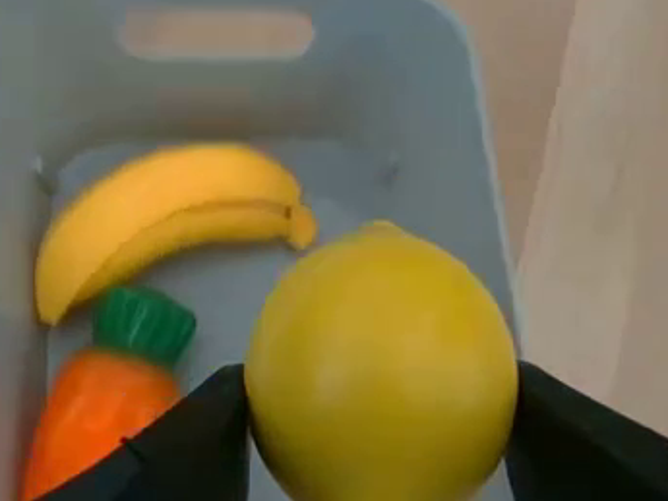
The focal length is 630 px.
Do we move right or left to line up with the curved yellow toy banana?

Pretty sure it's left.

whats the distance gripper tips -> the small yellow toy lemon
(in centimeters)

The gap is 2.9 cm.

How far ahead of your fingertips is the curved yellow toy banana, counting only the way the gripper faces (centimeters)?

Still 9.3 cm.

